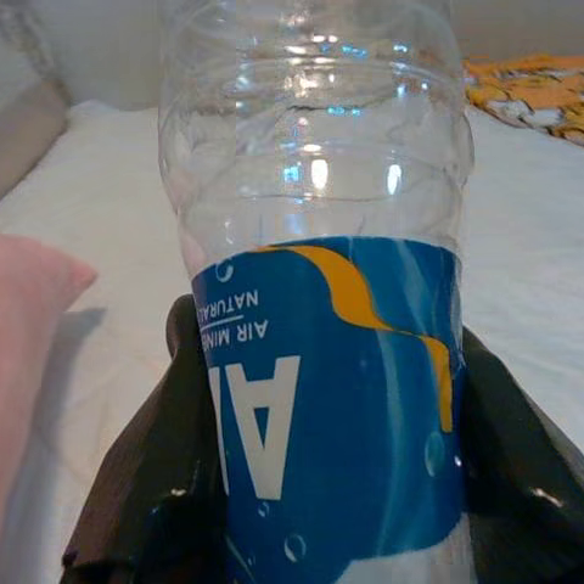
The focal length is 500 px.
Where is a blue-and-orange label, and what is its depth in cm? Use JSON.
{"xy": [330, 333], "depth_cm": 6.0}
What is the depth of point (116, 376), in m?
0.339
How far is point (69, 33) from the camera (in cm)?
96.3
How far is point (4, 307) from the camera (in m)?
0.258
